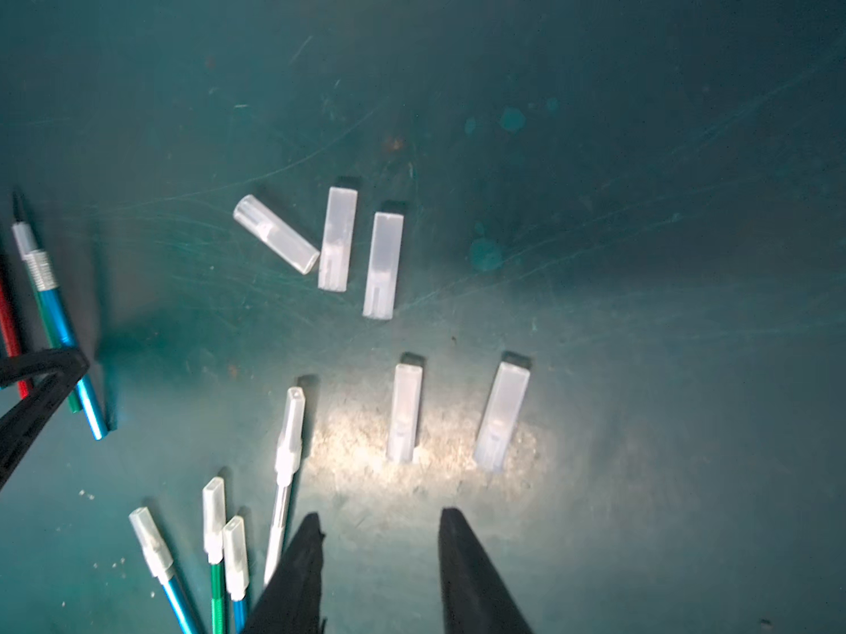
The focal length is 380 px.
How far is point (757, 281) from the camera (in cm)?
12.4
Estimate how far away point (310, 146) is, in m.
0.17
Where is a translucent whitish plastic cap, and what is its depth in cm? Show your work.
Location: (215, 488)
Edges: (213, 478), (215, 564)
Apparent size = sqrt((215 - 213)^2 + (564 - 478)^2) = 86 px
Physical size: about 5.2 cm
Distance from the camera = focal length * physical size / apparent size = 380 * 5.2 / 86 = 23.0 cm
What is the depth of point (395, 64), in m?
0.15
